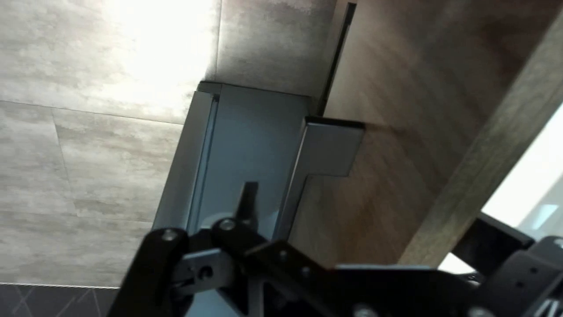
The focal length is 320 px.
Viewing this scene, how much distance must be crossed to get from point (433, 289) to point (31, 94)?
111.5 cm

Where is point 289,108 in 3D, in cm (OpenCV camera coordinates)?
(1.5, -13.8, 86.7)

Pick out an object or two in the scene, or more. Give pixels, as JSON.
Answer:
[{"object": "dark handle", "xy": [329, 147]}]

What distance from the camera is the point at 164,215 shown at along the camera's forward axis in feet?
1.65

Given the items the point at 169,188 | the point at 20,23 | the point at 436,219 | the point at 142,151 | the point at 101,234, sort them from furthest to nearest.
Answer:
the point at 101,234, the point at 142,151, the point at 20,23, the point at 169,188, the point at 436,219

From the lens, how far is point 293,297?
0.08 meters

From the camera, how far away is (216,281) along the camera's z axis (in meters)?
0.12

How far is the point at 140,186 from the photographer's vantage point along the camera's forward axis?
1.12 m

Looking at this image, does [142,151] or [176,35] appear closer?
[176,35]

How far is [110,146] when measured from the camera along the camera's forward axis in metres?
1.01

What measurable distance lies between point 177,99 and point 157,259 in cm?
90.4

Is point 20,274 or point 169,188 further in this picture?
point 20,274

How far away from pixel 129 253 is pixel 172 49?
2.906 feet

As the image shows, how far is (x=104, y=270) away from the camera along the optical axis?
1.38 meters

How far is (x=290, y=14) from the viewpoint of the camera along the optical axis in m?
0.82

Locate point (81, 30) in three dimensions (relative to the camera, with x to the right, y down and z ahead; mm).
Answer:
(-505, -323, 807)

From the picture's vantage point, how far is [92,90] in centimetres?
90.0

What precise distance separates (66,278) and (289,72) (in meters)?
1.30
